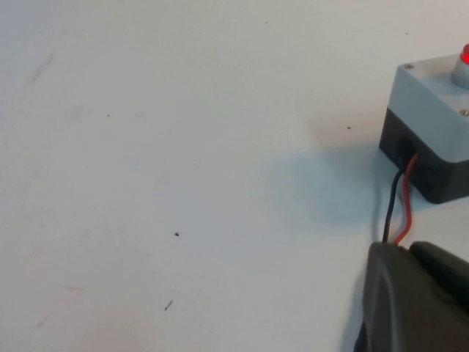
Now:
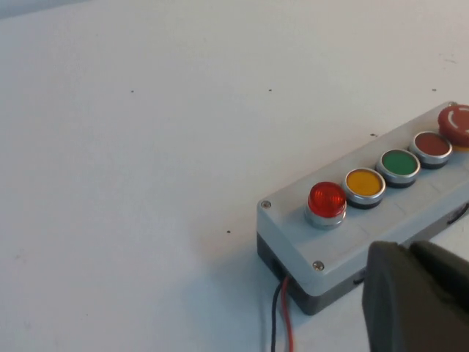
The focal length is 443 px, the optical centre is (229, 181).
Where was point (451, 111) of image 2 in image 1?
out of view
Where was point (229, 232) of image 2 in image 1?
[349, 128]
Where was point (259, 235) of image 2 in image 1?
[389, 111]
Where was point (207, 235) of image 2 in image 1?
[325, 127]
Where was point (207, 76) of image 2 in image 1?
[341, 20]
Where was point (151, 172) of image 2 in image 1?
[274, 77]
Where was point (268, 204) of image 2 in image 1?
[411, 67]
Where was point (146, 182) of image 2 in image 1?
[269, 83]
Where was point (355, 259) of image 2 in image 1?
out of view
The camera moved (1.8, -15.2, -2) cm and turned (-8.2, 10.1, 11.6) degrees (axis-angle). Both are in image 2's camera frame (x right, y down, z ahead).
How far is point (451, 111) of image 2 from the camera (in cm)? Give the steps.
Same point in image 1: out of view, so can't triangulate
Depth by eye: about 33.8 cm
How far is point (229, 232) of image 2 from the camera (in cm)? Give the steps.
Same point in image 1: (349, 128)
Lens distortion: small
With the camera's turn undone = (349, 128) rotated by (8.2, -10.1, -11.6) degrees = (252, 49)
Parallax in y = 49 - 232 = -183 px
Pixels from centre = 49 - 181 = -132 px
Depth = (focal length * move down - pixels from centre * move ahead) / parallax = (443 * (-15.2) - (-132) * (-2)) / (-183) = (-6733.6 - 264) / (-183) = -6997.6 / (-183) = 38.2 cm
